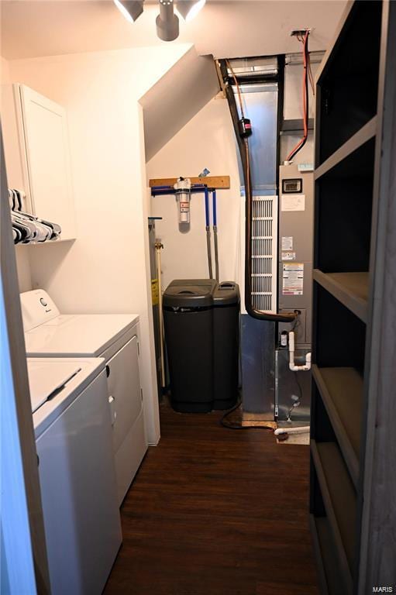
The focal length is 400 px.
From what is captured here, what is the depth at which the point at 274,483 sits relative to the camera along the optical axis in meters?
2.23

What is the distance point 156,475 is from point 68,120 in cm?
214

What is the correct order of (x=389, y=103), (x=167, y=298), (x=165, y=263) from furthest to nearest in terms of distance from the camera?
(x=165, y=263) > (x=167, y=298) > (x=389, y=103)

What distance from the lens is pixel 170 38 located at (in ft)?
6.08

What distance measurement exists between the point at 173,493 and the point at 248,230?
1646 millimetres

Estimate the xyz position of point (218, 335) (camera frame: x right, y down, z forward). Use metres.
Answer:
(0.16, 0.29, 2.96)

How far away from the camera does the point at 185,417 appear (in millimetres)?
3014

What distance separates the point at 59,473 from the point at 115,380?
2.45 ft

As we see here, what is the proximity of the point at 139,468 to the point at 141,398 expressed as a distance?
1.34ft

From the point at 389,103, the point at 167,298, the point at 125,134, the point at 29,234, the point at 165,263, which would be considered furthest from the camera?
the point at 165,263

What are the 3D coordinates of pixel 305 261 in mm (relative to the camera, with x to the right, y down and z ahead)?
(711, -238, 2627)

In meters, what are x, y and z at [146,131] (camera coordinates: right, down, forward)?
(-0.37, -1.20, 2.87)

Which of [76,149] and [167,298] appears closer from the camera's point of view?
[76,149]

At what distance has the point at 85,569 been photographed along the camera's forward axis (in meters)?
1.41

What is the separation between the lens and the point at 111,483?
1.70 m

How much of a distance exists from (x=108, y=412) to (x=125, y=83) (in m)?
1.79

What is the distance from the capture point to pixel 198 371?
2990 millimetres

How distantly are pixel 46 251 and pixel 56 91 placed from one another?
93cm

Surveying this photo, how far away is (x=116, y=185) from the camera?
7.77ft

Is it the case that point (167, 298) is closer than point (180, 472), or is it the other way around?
point (180, 472)

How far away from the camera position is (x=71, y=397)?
4.55 feet

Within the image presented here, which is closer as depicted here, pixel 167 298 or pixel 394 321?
pixel 394 321

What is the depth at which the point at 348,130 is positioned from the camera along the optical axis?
1.52m
